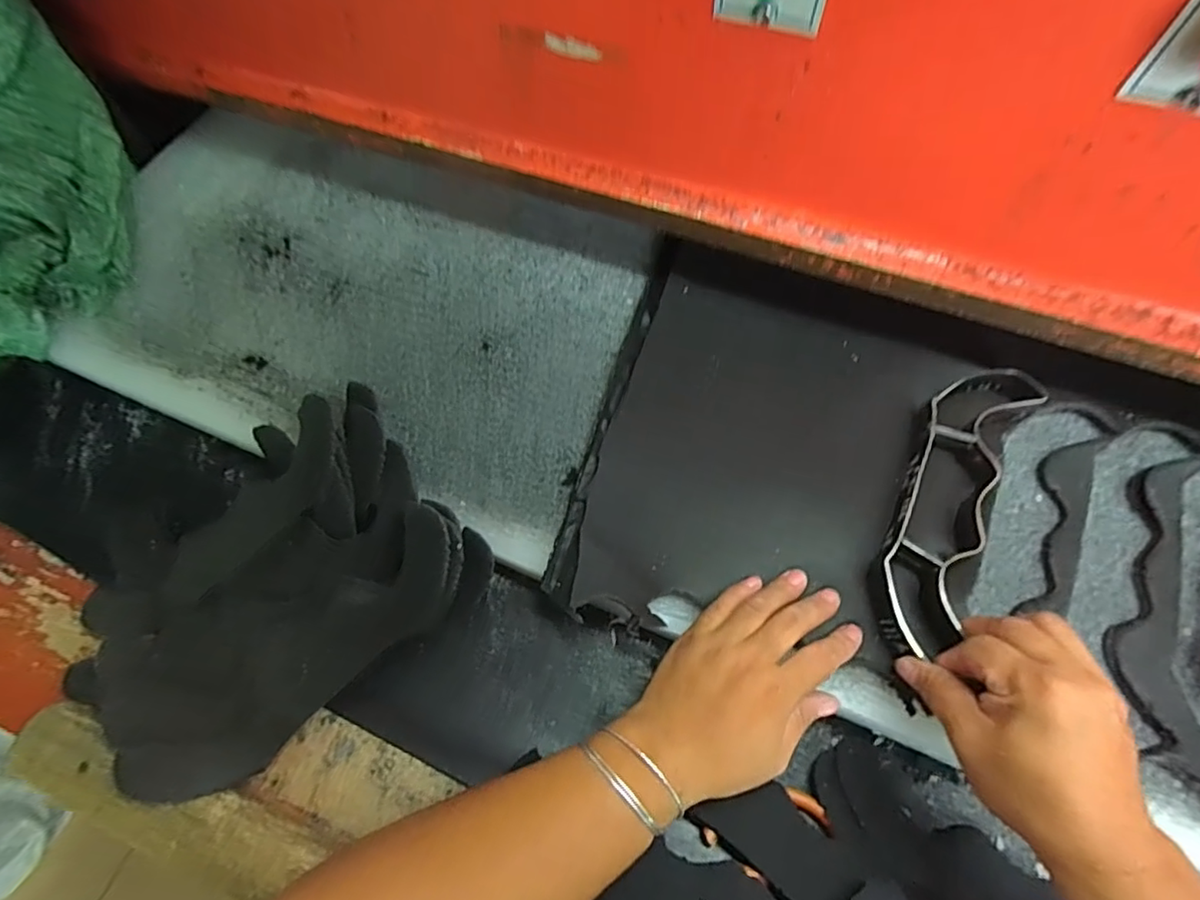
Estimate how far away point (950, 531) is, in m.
0.39
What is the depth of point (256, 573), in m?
0.38
